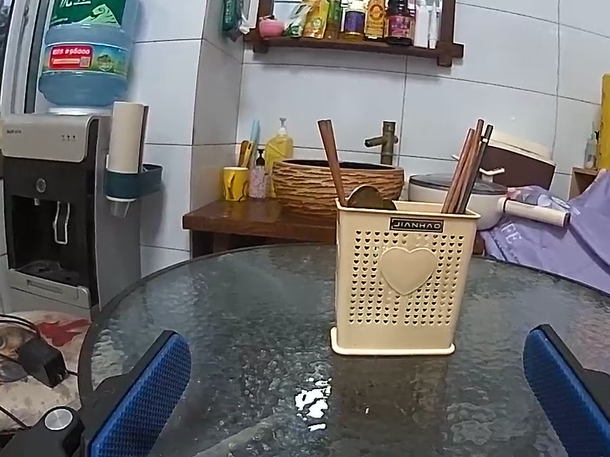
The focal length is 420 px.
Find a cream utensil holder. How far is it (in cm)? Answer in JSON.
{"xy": [401, 264], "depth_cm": 40.3}
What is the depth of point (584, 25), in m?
1.383
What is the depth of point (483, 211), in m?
1.051
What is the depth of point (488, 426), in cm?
30.3
